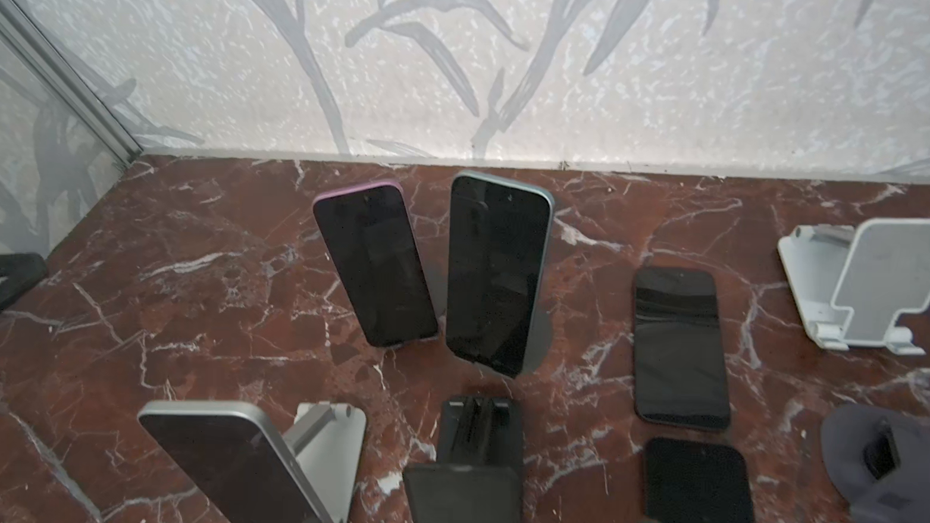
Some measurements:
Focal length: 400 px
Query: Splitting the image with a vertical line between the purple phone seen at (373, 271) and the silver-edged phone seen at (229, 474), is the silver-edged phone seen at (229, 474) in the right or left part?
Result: Left
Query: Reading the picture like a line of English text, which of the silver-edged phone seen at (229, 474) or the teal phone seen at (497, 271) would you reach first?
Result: The silver-edged phone
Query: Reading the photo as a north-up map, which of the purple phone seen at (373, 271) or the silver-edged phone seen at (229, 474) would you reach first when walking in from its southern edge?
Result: The silver-edged phone
